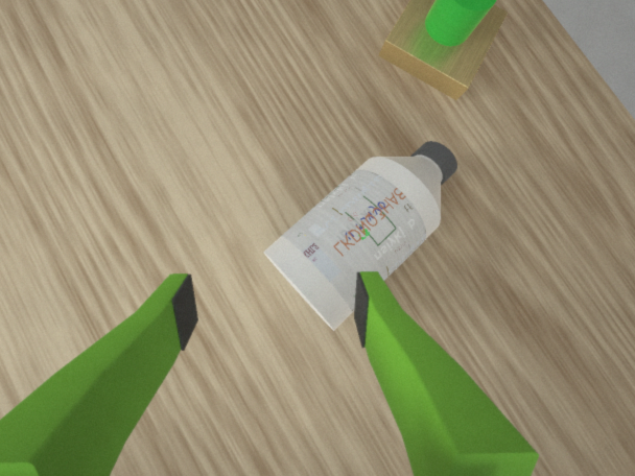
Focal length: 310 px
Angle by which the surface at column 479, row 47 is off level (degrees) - 0°
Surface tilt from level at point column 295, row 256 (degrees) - 31°
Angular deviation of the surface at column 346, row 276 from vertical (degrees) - 72°
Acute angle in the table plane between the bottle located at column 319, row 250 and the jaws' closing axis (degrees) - 42°
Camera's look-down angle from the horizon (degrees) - 79°
